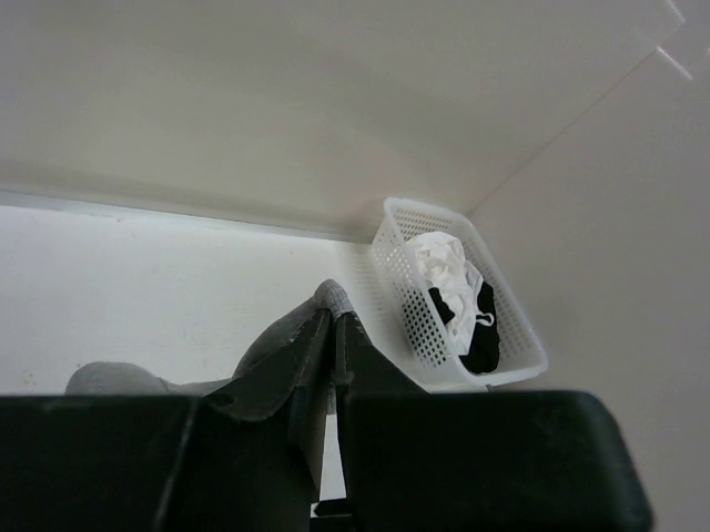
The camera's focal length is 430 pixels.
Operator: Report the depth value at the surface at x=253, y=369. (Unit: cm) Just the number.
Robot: 9.2
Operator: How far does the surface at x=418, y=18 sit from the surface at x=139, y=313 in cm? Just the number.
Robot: 45.8
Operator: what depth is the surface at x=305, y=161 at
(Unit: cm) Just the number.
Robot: 61.7
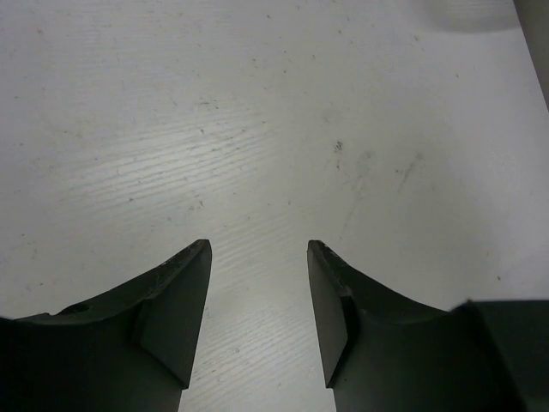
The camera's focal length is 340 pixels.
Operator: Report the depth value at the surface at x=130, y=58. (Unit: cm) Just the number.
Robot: 21.7
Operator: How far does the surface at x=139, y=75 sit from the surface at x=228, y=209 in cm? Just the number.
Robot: 10.5
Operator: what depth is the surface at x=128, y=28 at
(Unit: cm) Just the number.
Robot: 21.9
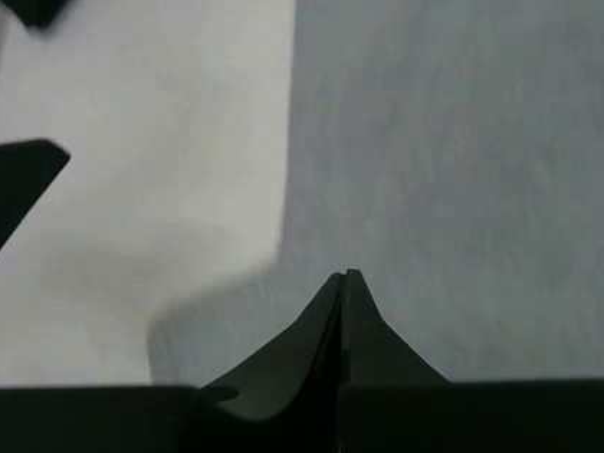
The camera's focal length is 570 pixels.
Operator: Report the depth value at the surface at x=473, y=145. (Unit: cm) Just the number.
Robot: 28.0
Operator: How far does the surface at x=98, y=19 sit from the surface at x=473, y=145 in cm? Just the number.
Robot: 39.7
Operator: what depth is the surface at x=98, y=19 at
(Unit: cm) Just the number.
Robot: 52.9
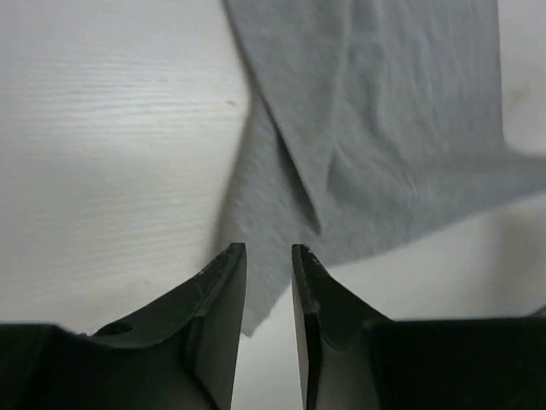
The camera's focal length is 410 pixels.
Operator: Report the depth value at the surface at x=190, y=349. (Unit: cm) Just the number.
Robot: 7.2
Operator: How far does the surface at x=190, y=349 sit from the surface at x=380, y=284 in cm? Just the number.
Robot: 24.6
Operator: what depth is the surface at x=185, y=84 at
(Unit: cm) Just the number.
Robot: 21.7
